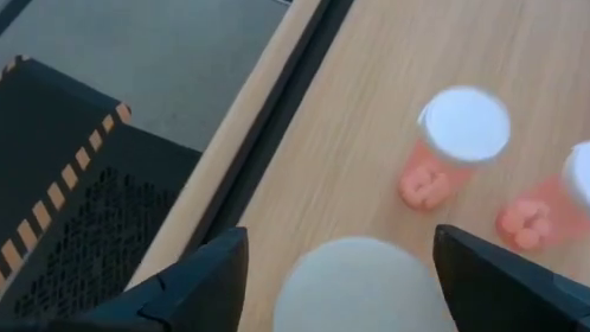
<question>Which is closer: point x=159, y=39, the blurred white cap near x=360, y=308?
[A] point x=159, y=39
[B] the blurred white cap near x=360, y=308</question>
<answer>B</answer>
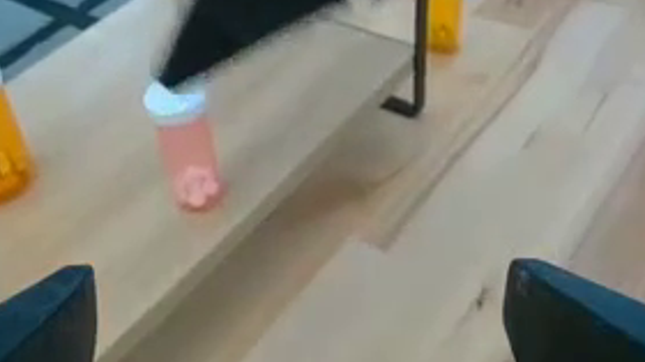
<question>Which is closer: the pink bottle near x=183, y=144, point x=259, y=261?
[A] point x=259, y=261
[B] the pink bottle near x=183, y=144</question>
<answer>B</answer>
